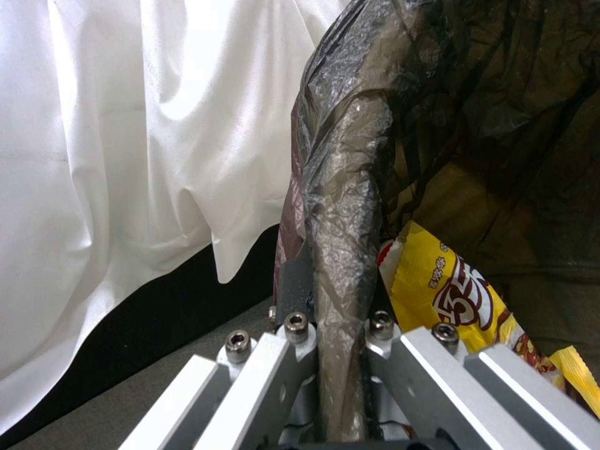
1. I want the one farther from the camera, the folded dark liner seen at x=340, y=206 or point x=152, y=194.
Point x=152, y=194
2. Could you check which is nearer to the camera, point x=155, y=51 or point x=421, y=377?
Point x=421, y=377
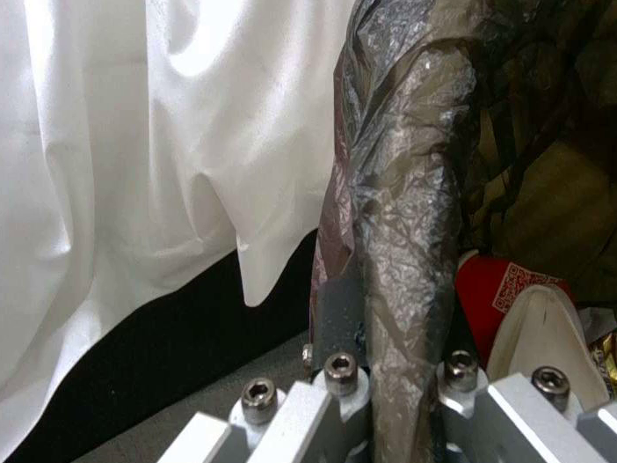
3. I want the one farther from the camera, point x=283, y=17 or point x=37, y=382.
Point x=37, y=382
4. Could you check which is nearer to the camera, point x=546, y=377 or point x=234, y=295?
Point x=546, y=377
